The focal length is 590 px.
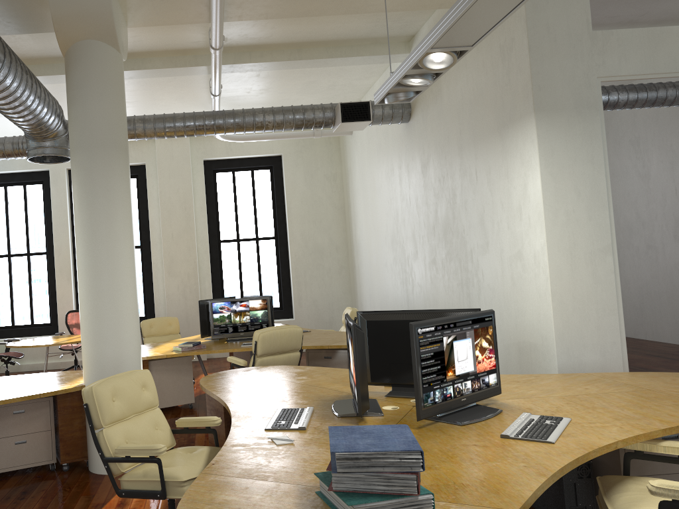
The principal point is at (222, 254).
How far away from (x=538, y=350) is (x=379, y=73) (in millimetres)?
5111

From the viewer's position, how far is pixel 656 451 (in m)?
2.77

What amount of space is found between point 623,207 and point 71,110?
10.1 meters

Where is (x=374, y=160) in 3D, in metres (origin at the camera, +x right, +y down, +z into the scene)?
(2.45, -1.52, 9.47)

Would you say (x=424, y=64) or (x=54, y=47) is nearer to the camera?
(x=424, y=64)

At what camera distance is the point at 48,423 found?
16.8 feet

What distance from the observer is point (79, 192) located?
5.07m

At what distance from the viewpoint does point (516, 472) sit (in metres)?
2.35

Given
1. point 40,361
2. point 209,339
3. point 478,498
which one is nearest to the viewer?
point 478,498

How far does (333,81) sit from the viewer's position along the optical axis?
8967 mm

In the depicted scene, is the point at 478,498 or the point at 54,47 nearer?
the point at 478,498

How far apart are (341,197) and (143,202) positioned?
397 centimetres

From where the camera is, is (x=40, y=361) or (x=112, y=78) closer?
(x=112, y=78)

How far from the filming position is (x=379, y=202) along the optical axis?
934 cm

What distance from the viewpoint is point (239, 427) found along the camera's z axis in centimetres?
332

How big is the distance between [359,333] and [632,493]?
4.55ft

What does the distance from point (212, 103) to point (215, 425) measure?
18.3 feet

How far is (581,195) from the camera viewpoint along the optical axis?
481 cm

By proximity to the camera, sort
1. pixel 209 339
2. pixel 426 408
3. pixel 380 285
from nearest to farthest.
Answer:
pixel 426 408 < pixel 209 339 < pixel 380 285

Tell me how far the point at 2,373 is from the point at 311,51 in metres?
8.29

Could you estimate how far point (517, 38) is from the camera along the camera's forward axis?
5005 mm

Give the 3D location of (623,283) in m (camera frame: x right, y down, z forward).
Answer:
(7.26, 0.53, 10.64)

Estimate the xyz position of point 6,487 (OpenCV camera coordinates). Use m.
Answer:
(-1.76, 1.90, 4.79)
